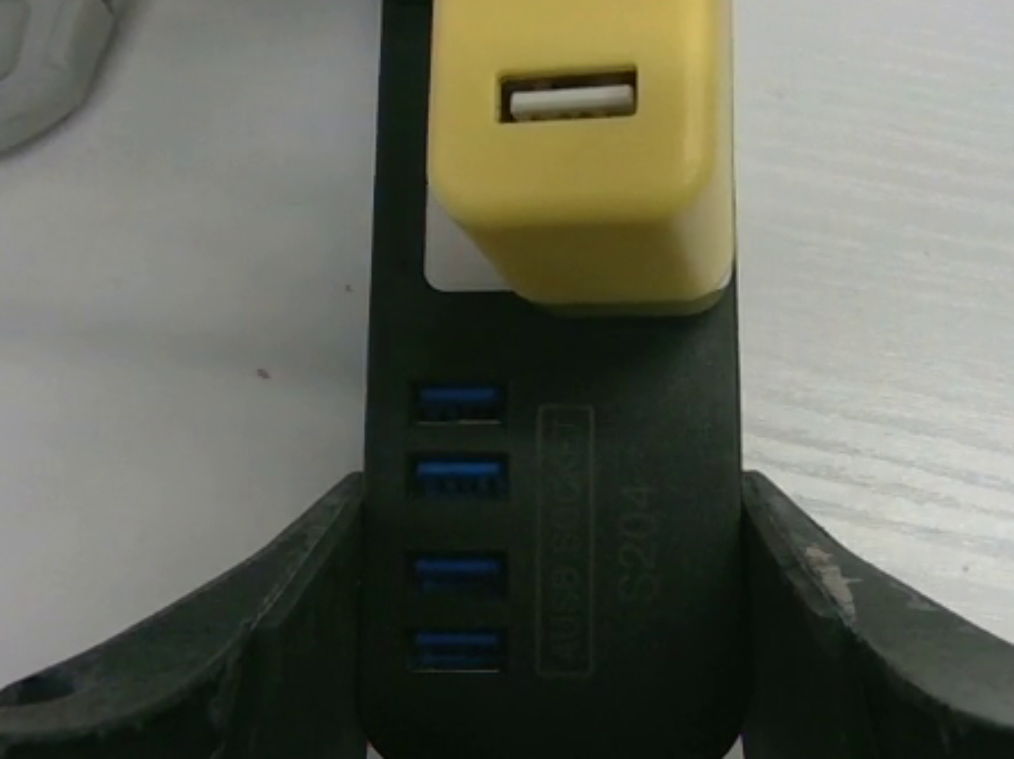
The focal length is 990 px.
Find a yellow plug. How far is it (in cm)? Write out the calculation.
Position in the image: (579, 87)
Edges: (434, 66), (730, 66)
Size in pixels = 730 - 434 = 296 px
Physical size ~ 2.7 cm
Distance from the camera = focal length * physical size / size in pixels = 990 * 2.7 / 296 = 9.0 cm
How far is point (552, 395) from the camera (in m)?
0.13
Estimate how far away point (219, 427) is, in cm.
16.5
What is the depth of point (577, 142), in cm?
8.6
